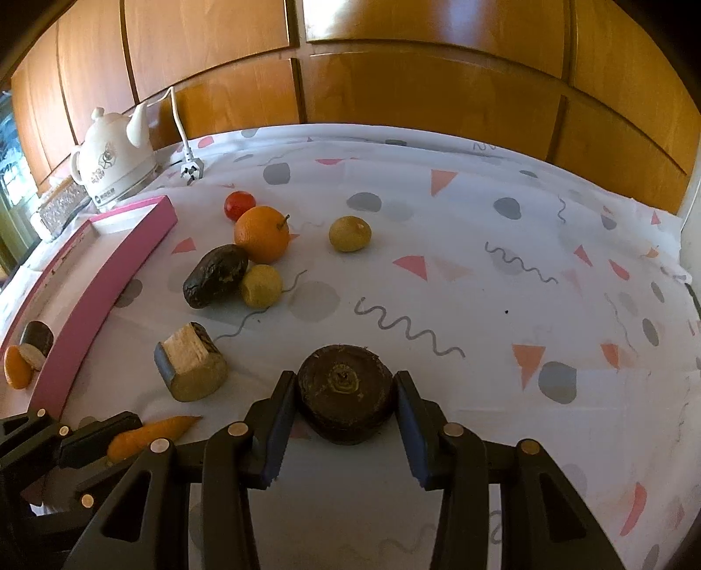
which is longer irl, the yellowish fruit at pixel (261, 286) or the dark round vegetable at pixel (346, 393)
Answer: the dark round vegetable
Looking at the picture, would you say the small red fruit at pixel (239, 201) is left or right of the dark round vegetable?
Answer: left
With respect to the picture, does the dark round vegetable head down or up to reach the yellowish fruit at pixel (261, 286)?
Answer: up
On the screen, to get to the orange fruit at pixel (261, 230), which vertical direction does the dark round vegetable need to take?
Answer: up
When the dark round vegetable is the comparison point, does the small red fruit at pixel (239, 201) sit closer to the camera or farther from it?
Answer: farther
Measured from the camera, is the dark round vegetable farther or closer than the orange fruit at pixel (261, 230)?
Answer: closer
The dark round vegetable stays where it is. Does the small red fruit at pixel (239, 201) need to move up or down in the image to get there?
Answer: down
